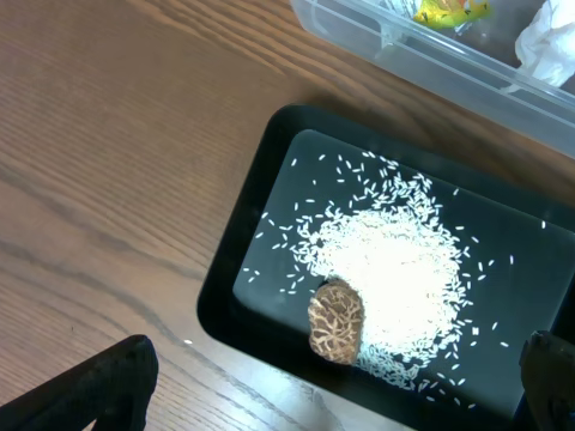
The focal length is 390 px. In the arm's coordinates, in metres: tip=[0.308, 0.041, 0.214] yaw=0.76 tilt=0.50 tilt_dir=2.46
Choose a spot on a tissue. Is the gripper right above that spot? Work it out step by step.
Tissue: pixel (564, 40)
Spot straight below the gripper: (356, 269)
Error right in the picture ≈ 0.148 m
Error up in the picture ≈ 0.170 m
Picture right, in the arm's axes = (cos(yaw), sin(yaw)) = (cos(0.76), sin(0.76)) = (0.725, 0.689)
Picture up, in the arm's axes = (-sin(yaw), cos(yaw)) = (-0.689, 0.725)
Move = error right × picture right + error up × picture up = 0.148 × (0.725, 0.689) + 0.170 × (-0.689, 0.725) = (-0.010, 0.225) m
Target = tip + move = (0.308, 0.041) + (-0.010, 0.225) = (0.298, 0.266) m
Length of the move = √((-0.010)² + 0.225²) = 0.225 m
Lined up (within 0.02 m)? 0.225 ≥ 0.02, so no
